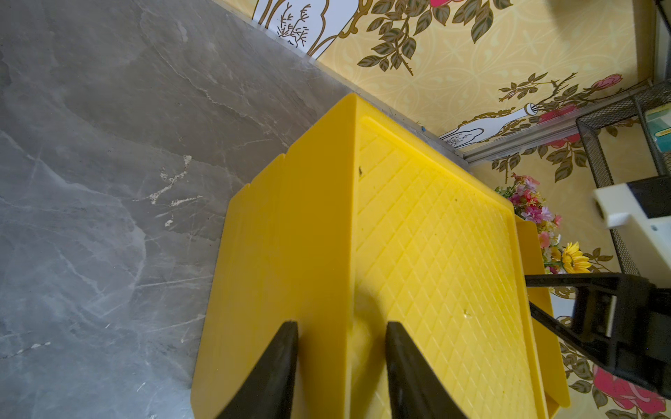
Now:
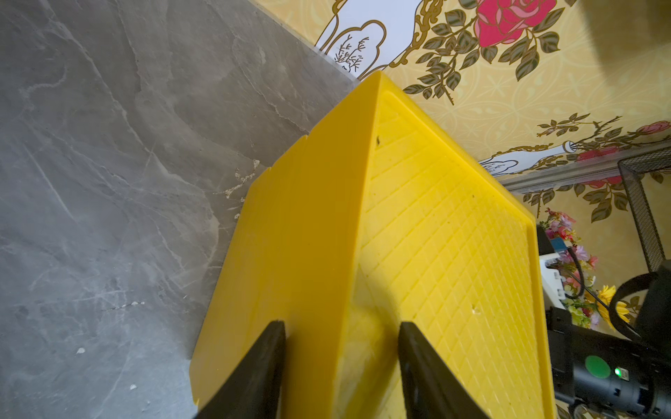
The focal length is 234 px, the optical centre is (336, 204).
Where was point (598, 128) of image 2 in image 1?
[556, 87]
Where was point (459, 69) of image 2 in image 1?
[413, 35]
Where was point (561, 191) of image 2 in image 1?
[526, 154]
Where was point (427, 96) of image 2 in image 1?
[384, 68]
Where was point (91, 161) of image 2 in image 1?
out of view
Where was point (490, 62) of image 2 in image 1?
[443, 24]
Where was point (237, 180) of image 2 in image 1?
[163, 182]
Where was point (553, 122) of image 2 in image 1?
[512, 84]
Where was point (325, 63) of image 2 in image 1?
[266, 38]
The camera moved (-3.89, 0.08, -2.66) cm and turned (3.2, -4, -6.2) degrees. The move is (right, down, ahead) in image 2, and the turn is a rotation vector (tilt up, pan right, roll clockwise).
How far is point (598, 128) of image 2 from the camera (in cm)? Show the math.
Same point in image 1: (556, 87)
Lens distortion: small, but non-square pixels can throw off triangulation
Depth by eye ≈ 50.1 cm
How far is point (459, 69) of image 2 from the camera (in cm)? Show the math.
Same point in image 1: (413, 35)
Lens distortion: small, but non-square pixels can throw off triangulation
Depth by eye ≈ 42.0 cm
